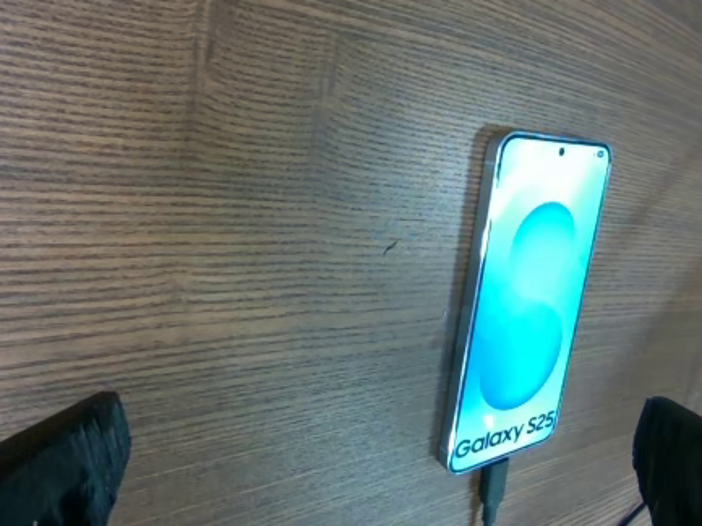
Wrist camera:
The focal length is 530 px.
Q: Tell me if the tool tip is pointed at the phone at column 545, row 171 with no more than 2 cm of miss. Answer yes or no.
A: no
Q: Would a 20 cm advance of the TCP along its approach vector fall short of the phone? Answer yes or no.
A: no
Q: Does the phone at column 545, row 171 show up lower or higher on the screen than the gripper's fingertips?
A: higher
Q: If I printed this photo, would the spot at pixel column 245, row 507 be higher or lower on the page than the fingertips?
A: lower
